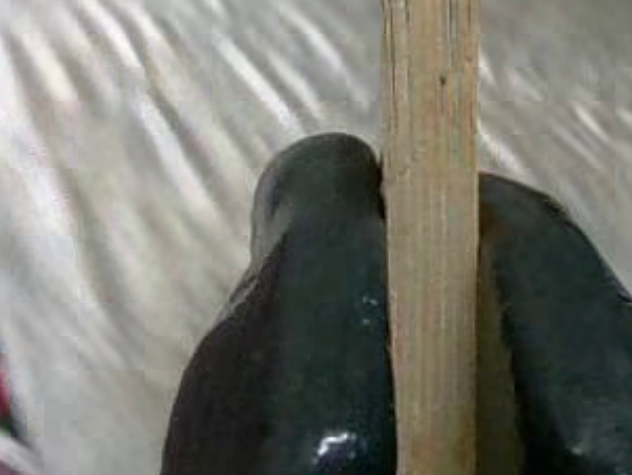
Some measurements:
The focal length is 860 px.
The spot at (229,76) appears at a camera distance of 50.0cm.
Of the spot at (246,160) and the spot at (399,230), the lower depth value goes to the spot at (399,230).
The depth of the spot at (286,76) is 52.2cm.
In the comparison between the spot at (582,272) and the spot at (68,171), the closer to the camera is the spot at (582,272).
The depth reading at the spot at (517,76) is 63.5cm.
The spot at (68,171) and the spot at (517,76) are 37.7cm apart.
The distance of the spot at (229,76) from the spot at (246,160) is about 8.6cm.
